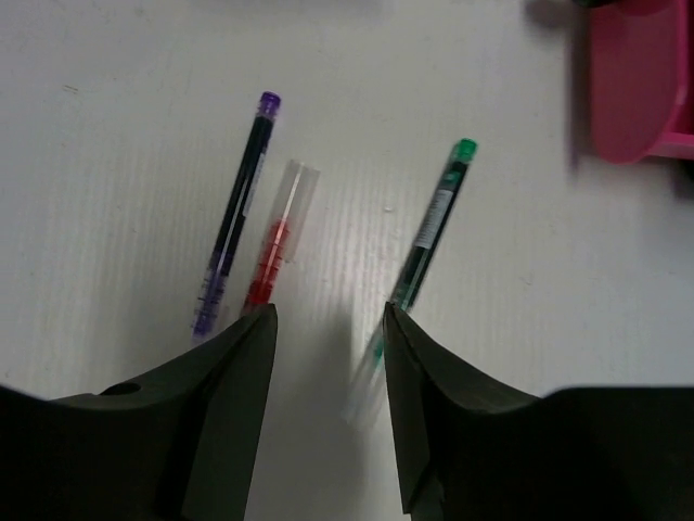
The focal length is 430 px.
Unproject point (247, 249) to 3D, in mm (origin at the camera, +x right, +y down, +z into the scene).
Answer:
(-45, -8, 191)

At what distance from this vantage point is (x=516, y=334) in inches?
8.07

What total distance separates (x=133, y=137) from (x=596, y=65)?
22.3 cm

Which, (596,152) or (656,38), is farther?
(596,152)

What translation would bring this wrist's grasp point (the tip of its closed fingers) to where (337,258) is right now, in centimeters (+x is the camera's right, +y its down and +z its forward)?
(0.2, -2.0, 4.7)

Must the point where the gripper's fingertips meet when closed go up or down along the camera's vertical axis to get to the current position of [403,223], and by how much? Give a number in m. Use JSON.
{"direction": "up", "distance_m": 0.037}

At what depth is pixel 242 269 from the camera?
7.46 inches

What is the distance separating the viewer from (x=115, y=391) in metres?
0.08

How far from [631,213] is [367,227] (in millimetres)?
142

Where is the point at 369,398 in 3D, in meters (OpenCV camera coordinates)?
(0.010, 0.059, 0.191)

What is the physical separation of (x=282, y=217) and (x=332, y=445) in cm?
10.4

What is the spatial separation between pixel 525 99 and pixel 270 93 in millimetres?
130

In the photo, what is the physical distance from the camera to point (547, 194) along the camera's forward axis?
0.21m

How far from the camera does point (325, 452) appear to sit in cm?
18.7

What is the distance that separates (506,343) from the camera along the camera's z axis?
20.4 centimetres

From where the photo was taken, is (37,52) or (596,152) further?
(596,152)

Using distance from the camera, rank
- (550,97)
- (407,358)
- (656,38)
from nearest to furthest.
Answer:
(407,358)
(656,38)
(550,97)

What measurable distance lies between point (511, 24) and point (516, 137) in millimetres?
62

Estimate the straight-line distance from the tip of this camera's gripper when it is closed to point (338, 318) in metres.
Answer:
0.04

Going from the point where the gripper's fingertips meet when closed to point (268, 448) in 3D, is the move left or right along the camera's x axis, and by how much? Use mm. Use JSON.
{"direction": "left", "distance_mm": 28}

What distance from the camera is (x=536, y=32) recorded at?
223mm

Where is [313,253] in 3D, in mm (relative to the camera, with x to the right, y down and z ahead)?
(-15, -6, 195)

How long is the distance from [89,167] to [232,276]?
0.08m

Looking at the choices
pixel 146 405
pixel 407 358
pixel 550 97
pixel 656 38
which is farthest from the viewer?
pixel 550 97

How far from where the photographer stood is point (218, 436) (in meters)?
0.08

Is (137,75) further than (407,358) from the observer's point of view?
Yes

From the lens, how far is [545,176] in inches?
8.49
